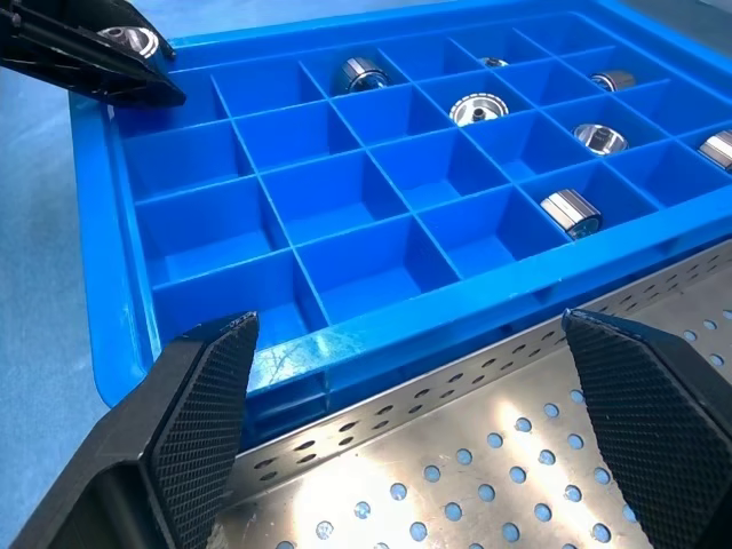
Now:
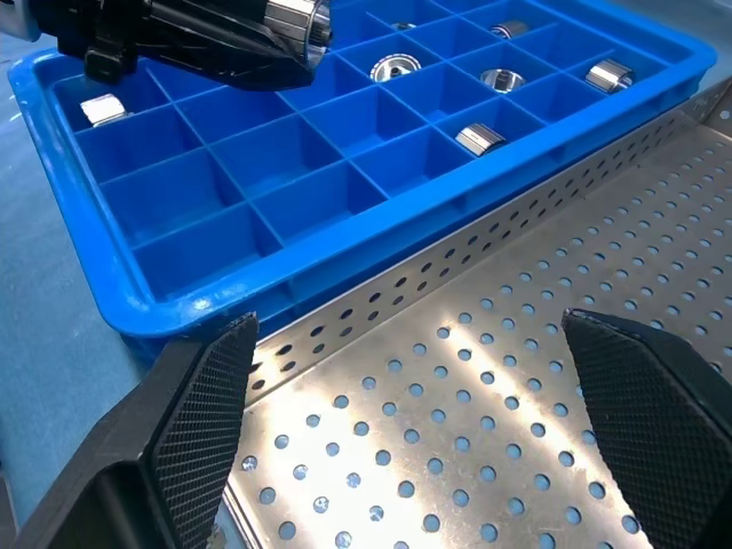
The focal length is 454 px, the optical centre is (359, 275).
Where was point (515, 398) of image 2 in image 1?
[573, 545]
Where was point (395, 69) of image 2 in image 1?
[479, 110]
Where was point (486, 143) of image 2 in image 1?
[578, 216]
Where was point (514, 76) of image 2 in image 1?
[614, 135]
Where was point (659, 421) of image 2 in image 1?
on the gripper
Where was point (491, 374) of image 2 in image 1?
[546, 506]
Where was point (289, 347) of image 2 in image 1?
[312, 442]
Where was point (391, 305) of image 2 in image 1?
[439, 398]
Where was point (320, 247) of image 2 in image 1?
[369, 335]
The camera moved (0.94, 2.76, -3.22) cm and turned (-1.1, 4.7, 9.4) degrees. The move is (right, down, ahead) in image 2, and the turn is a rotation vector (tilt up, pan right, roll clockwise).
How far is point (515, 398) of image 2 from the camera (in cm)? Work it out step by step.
Match in image 1: (573, 545)
Lens distortion: small
Without the rotation = (573, 545) rotated by (1.1, -4.7, -9.4) degrees = (565, 490)
Shift in y = 490 - 398 = 92 px
Pixels from centre = 490 - 275 = 215 px
Depth = (focal length × move down - pixels from centre × move ahead) / shift = (454 × 2.76 - 215 × (-3.22)) / 92 = (1253.04 - (-692.3)) / 92 = 1945.34 / 92 = 21.1 cm
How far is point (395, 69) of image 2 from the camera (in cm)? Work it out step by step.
Match in image 1: (479, 110)
Lens distortion: small
Without the rotation = (479, 110) rotated by (1.1, -4.7, -9.4) degrees = (412, 88)
Shift in y = 88 - 69 = 19 px
Pixels from centre = 88 - 275 = -187 px
Depth = (focal length × move down - pixels from centre × move ahead) / shift = (454 × 2.76 - (-187) × (-3.22)) / 19 = (1253.04 - 602.14) / 19 = 650.9 / 19 = 34.3 cm
